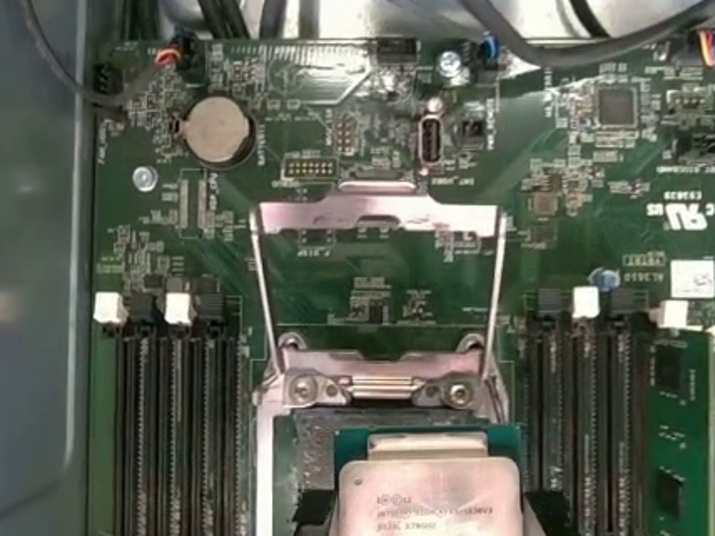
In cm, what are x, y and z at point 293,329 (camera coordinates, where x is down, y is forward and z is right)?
(1.9, 20.4, -1.9)

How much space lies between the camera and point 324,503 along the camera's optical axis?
0.493 ft

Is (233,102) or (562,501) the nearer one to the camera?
(562,501)

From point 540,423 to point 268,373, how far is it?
8.3 centimetres

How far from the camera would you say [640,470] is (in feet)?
0.623

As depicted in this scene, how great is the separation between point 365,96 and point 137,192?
0.252 ft

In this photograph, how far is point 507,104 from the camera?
0.662 ft

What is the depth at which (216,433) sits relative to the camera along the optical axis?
0.666ft

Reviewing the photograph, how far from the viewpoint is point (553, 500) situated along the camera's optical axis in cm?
14.4

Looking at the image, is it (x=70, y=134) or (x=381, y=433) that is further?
(x=70, y=134)

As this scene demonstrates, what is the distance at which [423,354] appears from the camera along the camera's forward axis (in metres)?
0.199

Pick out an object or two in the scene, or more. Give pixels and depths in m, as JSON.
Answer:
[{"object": "cover", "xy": [381, 207], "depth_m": 0.201}]

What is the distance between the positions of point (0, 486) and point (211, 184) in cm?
9.9

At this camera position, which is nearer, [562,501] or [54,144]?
[562,501]

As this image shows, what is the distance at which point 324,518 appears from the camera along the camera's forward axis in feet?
0.466

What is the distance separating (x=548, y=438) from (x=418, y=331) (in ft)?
0.164

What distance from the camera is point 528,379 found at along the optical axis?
0.645 feet

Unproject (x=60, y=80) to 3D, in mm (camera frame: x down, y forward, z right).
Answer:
(-54, 195, -86)
